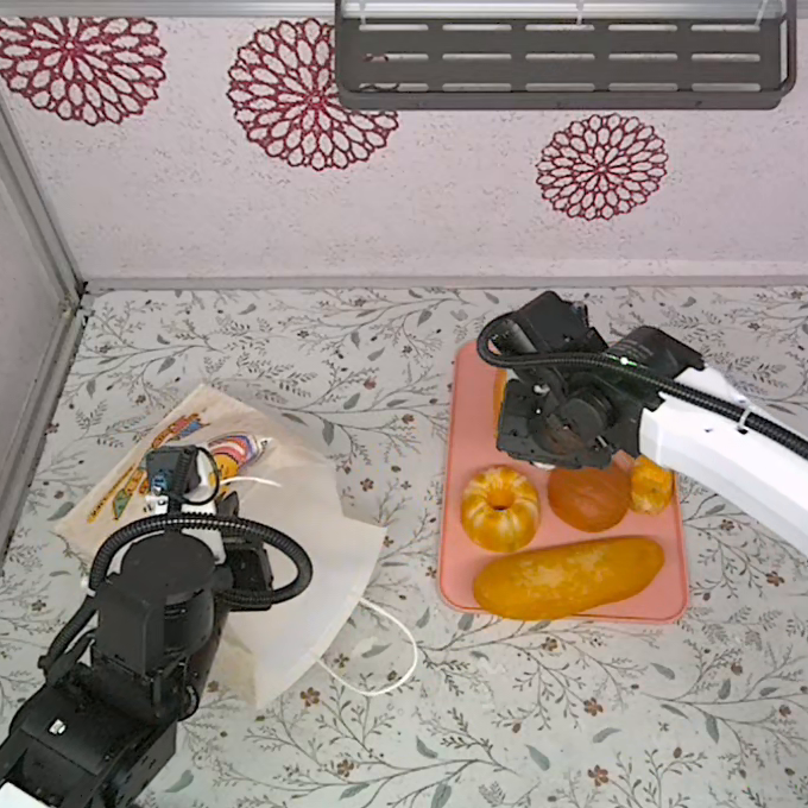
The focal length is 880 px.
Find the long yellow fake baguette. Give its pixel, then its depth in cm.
(547, 584), 89.6 cm
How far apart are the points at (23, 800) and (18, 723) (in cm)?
4.5
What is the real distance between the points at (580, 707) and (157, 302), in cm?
77.0
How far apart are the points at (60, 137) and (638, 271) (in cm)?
79.5
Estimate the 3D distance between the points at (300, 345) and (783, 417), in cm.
62.7
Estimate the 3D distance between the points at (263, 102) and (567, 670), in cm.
73.5
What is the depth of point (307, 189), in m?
1.167
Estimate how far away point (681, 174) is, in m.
1.159
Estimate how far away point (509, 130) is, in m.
1.103
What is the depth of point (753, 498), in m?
0.551
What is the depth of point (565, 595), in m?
0.898
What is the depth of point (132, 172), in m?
1.140
